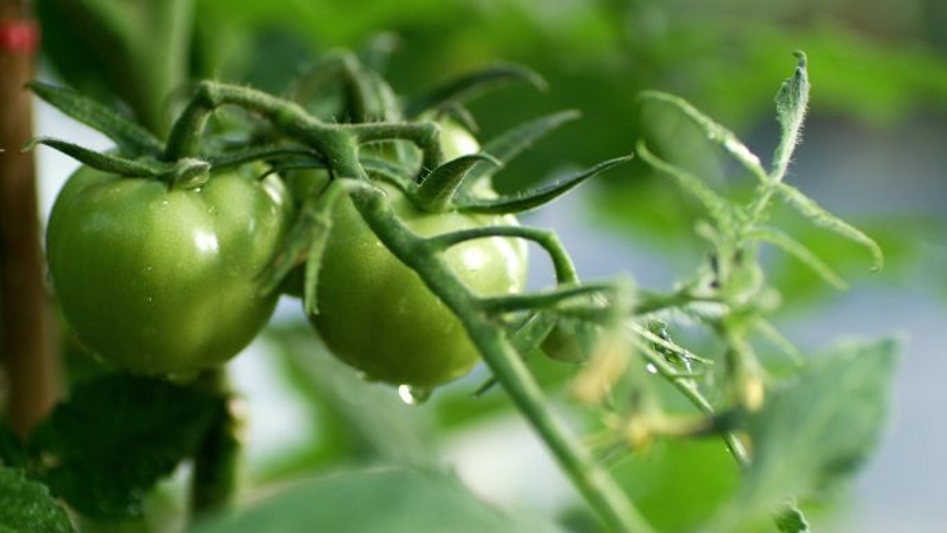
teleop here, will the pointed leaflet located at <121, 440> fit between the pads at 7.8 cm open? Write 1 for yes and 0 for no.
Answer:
1
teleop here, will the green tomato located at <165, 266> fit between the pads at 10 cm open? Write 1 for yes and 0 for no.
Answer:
1
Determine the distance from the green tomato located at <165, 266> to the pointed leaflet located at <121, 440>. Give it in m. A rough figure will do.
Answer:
0.08 m.
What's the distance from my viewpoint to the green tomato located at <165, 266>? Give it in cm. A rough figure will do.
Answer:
39 cm.
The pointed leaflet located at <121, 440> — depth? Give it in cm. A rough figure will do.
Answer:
46 cm.
